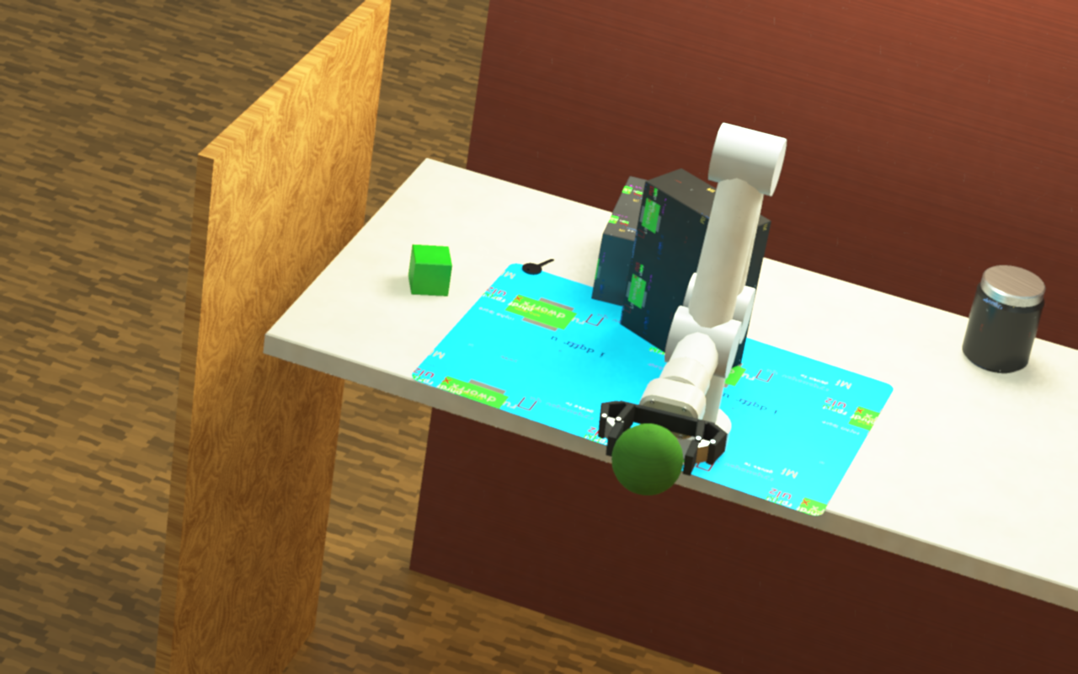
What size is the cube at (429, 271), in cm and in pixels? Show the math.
Physical size ~ 6.0 cm
Edges: (428, 295), (431, 245)
Apparent size = sqrt((431 - 428)**2 + (295 - 245)**2) = 50 px
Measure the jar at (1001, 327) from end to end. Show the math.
Physical size ~ 12.9 cm
Edges: (990, 370), (1017, 267)
Apparent size = sqrt((1017 - 990)**2 + (370 - 267)**2) = 106 px
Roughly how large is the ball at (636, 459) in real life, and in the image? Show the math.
Physical size ~ 7.1 cm
Edges: (611, 459), (683, 459)
Apparent size = 683 - 611 = 72 px
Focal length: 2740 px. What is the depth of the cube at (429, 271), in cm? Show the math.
Distance = focal length * physical size / apparent size = 2740 * 6.0 / 50 = 328.8 cm
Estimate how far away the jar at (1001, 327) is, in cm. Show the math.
Distance = focal length * physical size / apparent size = 2740 * 12.9 / 106 = 333.5 cm
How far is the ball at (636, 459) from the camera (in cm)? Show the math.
Distance = focal length * physical size / apparent size = 2740 * 7.1 / 72 = 270.2 cm
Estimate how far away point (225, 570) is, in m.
3.54
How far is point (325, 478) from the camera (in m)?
3.86
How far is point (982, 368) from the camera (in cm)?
331.9
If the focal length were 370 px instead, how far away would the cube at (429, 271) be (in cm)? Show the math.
Distance = focal length * physical size / apparent size = 370 * 6.0 / 50 = 44.4 cm
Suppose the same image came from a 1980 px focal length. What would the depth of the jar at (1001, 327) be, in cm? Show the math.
Distance = focal length * physical size / apparent size = 1980 * 12.9 / 106 = 241.0 cm
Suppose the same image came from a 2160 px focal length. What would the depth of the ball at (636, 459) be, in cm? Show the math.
Distance = focal length * physical size / apparent size = 2160 * 7.1 / 72 = 213.0 cm
